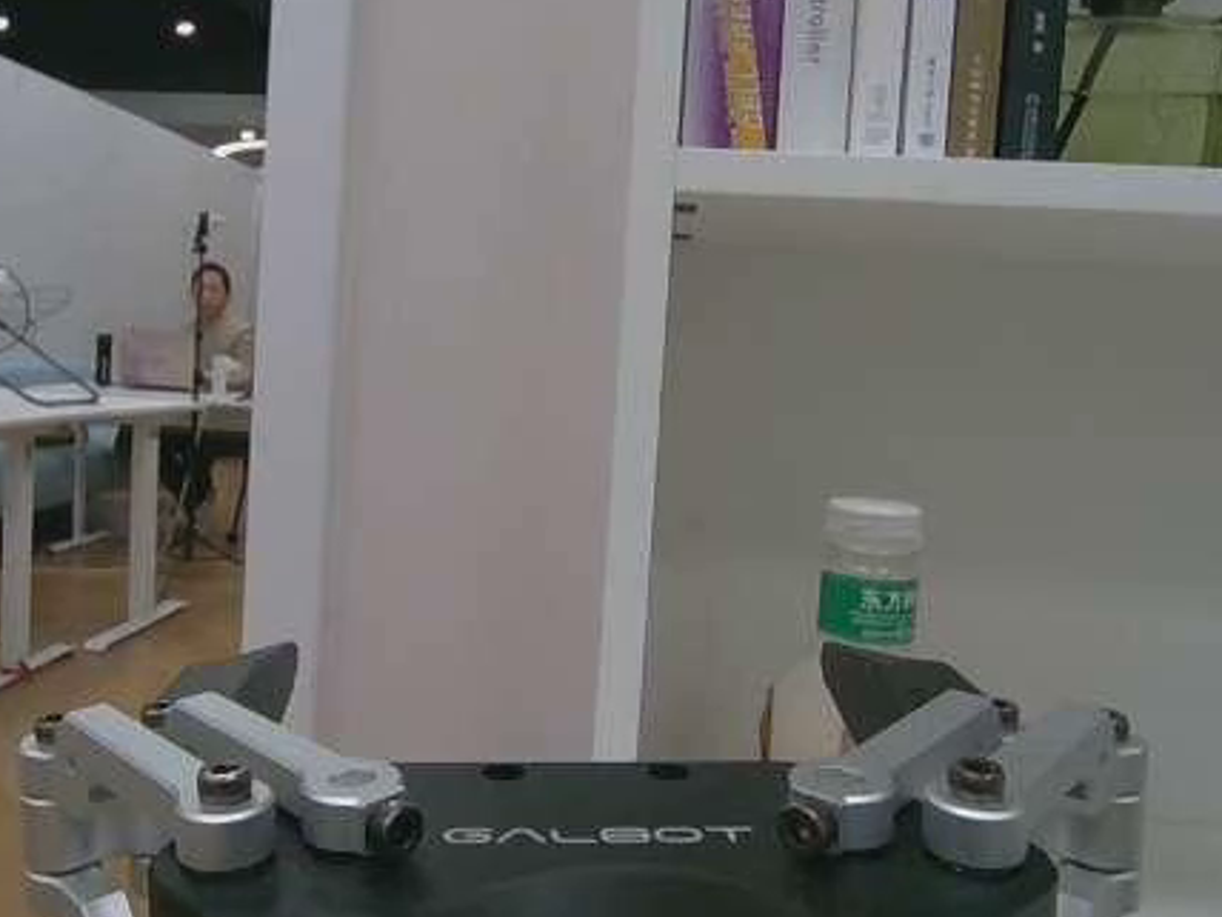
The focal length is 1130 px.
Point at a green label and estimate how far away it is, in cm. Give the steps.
Position in the image: (857, 607)
Edges: (821, 605), (915, 615)
Size in the image = √((915 − 821)² + (615 − 605)²) = 95 px
Actual size ≈ 3.9 cm
Distance from the camera = focal length × actual size / size in the image = 1130 × 3.9 / 95 = 46.4 cm
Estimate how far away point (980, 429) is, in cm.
66.9
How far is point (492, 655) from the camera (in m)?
0.73
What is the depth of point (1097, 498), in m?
0.66
